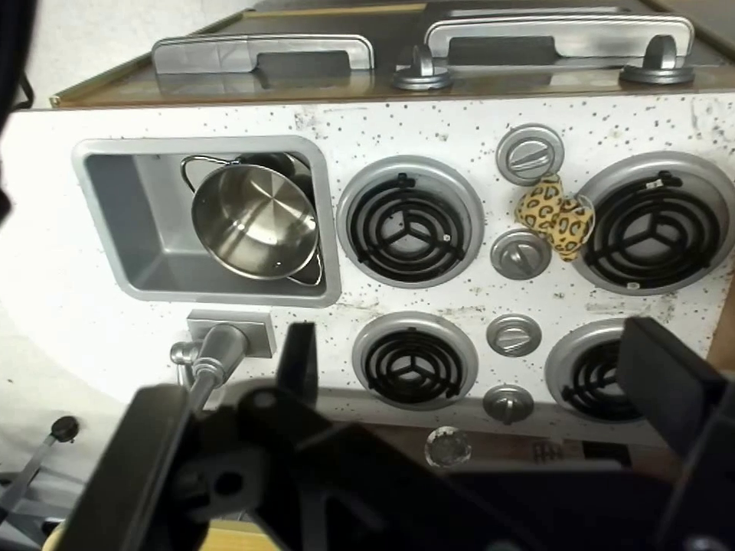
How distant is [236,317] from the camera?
0.60 meters

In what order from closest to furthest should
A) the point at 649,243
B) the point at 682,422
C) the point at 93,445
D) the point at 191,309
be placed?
the point at 682,422 → the point at 649,243 → the point at 191,309 → the point at 93,445

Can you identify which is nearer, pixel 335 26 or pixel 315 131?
pixel 315 131

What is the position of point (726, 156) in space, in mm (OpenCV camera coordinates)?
(280, -93, 435)

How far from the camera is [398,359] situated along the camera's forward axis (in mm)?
597

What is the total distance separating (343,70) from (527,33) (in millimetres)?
185

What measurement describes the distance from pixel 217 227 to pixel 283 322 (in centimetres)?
12.2

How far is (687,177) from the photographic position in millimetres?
443

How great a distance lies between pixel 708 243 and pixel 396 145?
0.28 meters

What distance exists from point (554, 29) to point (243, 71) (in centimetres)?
31.9

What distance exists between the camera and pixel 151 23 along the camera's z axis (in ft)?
3.71

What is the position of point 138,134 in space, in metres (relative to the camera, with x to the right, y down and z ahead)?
(-0.211, -0.130, 0.521)

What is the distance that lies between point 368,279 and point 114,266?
28.4 centimetres

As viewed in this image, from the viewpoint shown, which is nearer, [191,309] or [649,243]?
[649,243]

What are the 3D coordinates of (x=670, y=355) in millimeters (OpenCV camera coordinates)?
(70, 19, 129)

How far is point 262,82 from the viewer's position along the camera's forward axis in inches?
21.70

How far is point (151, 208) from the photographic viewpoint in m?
0.65

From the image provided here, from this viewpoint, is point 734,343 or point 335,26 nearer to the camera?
point 734,343

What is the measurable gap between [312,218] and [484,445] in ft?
1.06

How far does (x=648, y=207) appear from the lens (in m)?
0.46

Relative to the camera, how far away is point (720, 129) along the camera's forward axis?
1.394ft

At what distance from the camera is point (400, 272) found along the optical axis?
0.54m

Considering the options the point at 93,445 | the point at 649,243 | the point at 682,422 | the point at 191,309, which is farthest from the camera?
the point at 93,445
